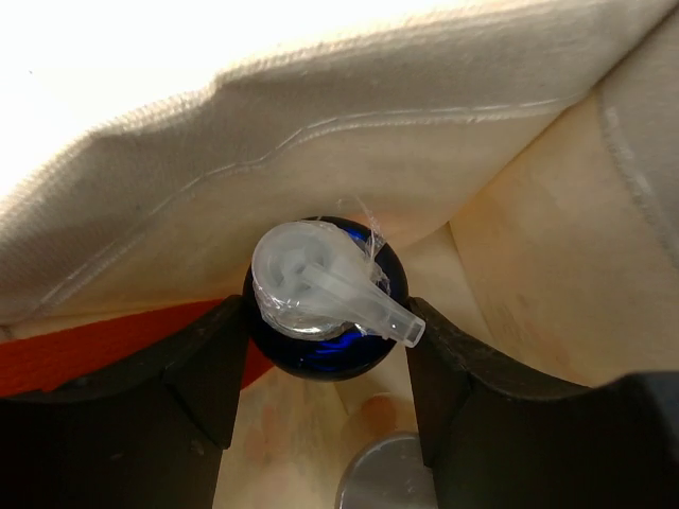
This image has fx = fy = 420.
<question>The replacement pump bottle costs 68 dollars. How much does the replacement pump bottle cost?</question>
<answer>68 dollars</answer>
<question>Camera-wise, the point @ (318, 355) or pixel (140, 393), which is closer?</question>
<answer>pixel (140, 393)</answer>
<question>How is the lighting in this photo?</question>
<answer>It is uneven, with a washed-out bright area at the top left and dimmer, warm light inside the fabric.</answer>
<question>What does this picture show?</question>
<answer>It shows a dark blue bottle with a translucent white pump top, seen from above between two black gripper fingers inside a cream fabric bag or bin.</answer>
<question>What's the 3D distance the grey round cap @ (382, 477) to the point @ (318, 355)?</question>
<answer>around 1.6 in</answer>
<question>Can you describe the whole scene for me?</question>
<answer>Two black gripper fingers reach down on either side of a dark, shiny bottle with a whitish pump nozzle and some clear plastic wrap around it. Cream-coloured fabric with visible seams surrounds it. A red-orange strip lies at the left, and a round grey top of something else shows near the bottom.</answer>
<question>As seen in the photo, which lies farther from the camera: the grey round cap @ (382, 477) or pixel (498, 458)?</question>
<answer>the grey round cap @ (382, 477)</answer>
